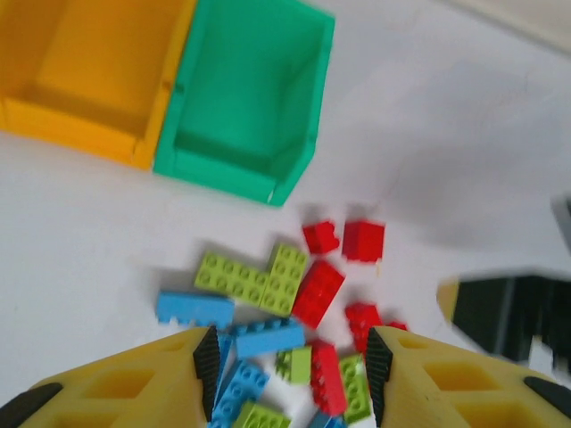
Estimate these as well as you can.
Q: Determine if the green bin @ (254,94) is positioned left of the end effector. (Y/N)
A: Y
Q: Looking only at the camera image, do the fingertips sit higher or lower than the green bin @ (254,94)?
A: lower
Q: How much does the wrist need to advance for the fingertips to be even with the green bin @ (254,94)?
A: approximately 31.8 cm
